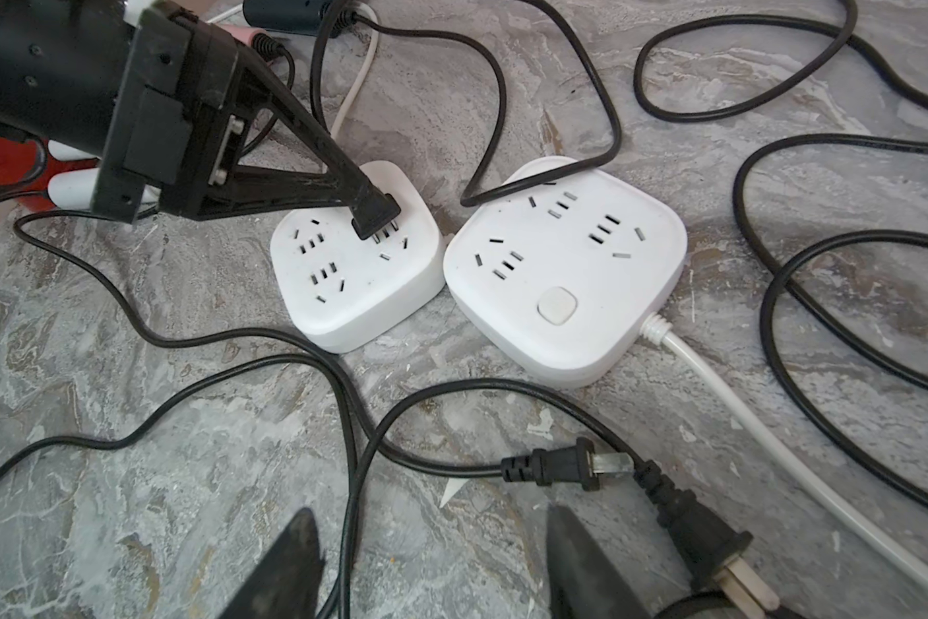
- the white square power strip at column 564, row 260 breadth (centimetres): 9.6
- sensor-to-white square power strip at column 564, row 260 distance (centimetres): 21.6
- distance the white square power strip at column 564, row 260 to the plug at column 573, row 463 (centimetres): 8.7
